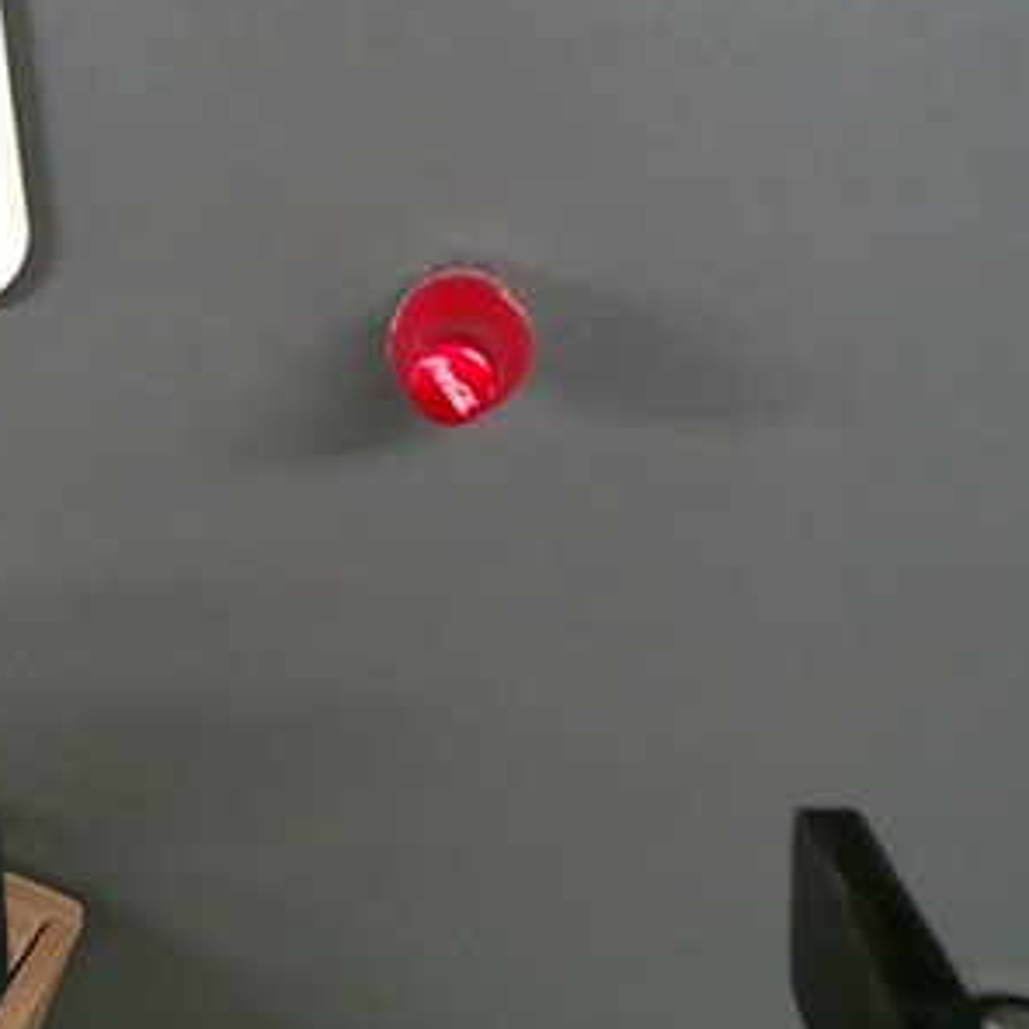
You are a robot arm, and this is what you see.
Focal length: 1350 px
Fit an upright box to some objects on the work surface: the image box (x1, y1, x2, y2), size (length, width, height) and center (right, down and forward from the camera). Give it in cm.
1. red bottle: [389, 264, 532, 428]; [4.6, 4.3, 17.4]; [-2.1, -7.5, 51.5] cm

